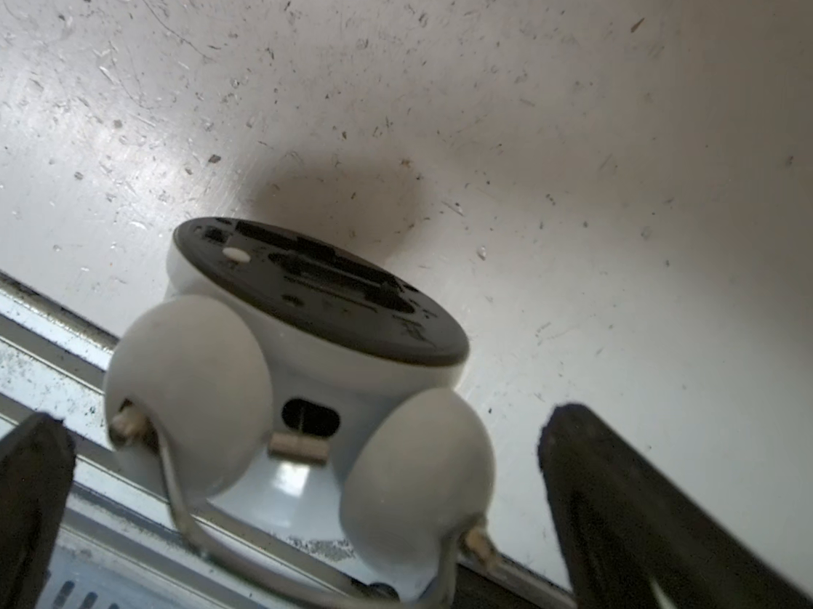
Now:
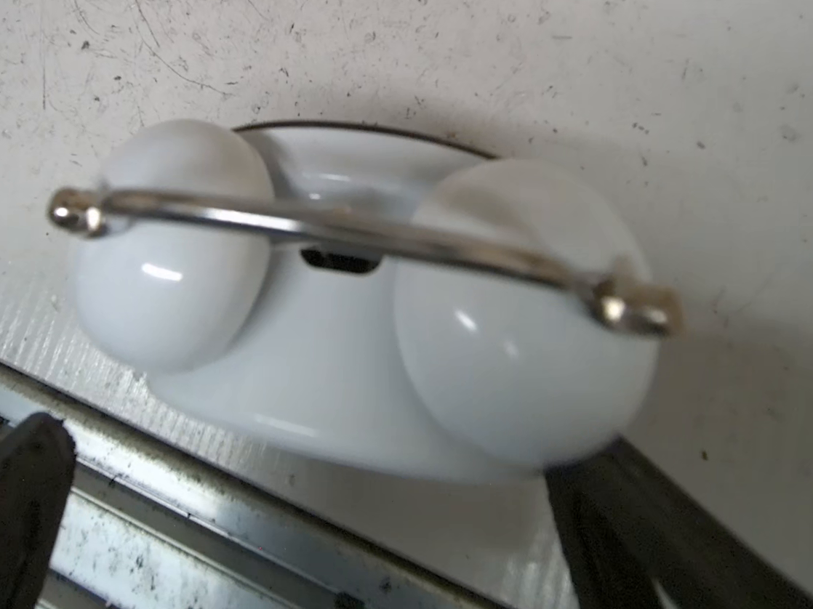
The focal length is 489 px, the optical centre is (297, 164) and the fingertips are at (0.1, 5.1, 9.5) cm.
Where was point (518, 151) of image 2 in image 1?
[453, 191]
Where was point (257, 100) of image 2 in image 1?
[237, 75]
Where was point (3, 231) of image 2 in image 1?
out of view
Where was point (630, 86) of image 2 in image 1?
[559, 163]
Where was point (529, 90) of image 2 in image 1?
[482, 142]
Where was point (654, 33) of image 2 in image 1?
[599, 123]
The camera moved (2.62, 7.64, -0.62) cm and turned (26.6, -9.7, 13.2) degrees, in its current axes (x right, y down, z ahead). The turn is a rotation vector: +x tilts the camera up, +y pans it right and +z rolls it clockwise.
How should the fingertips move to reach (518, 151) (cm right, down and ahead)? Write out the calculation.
Match in image 1: (453, 191)
Lens distortion: small
With the camera's turn undone = (453, 191) rotated by (-26.6, 9.7, -13.2) degrees = (612, 395)
Shift in y = 395 - 151 = 244 px
Pixels from centre = 395 - 164 = 231 px
Depth = (focal length * move down - pixels from centre * move ahead) / shift = (489 * 7.64 - 231 * (-0.62)) / 244 = (3735.96 - (-143.22)) / 244 = 3879.18 / 244 = 15.9 cm
Right of the camera = (x - centre x) * depth / focal length = (518 - 297) * 15.9 / 489 = 7.2 cm
Down from the camera = (y - centre y) * depth / focal length = (151 - 164) * 15.9 / 489 = -0.4 cm
Offset = (right, down, depth) - fingertips = (7.2, -0.4, 15.9) - (0.1, 5.1, 9.5) = (7.1, -5.5, 6.4) cm
Between the fingers? no
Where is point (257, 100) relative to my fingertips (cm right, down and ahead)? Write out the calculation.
Match in image 1: (237, 75)
Lens distortion: small
With the camera's turn undone = (237, 75) rotated by (-26.6, 9.7, -13.2) degrees = (328, 312)
Shift in y = 312 - 100 = 212 px
Pixels from centre = 312 - 164 = 148 px
Depth = (focal length * move down - pixels from centre * move ahead) / shift = (489 * 7.64 - 148 * (-0.62)) / 212 = (3735.96 - (-91.76)) / 212 = 3827.72 / 212 = 18.1 cm
Right of the camera: about -1.5 cm
Down from the camera: about -2.2 cm
Offset = (right, down, depth) - fingertips = (-1.5, -2.2, 18.1) - (0.1, 5.1, 9.5) = (-1.6, -7.3, 8.6) cm
Between the fingers? no
